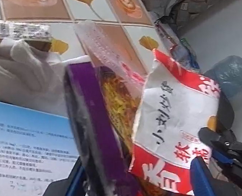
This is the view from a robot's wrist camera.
[INFO] sensor-to-spot at pixel (121, 52) distance (cm): 32.2
[INFO] the spot at pixel (211, 2) depth from viewpoint (cm): 138.6
[INFO] the spot at pixel (51, 120) range from camera (cm): 16.3
[INFO] the spot at pixel (233, 52) distance from viewpoint (cm): 149.1
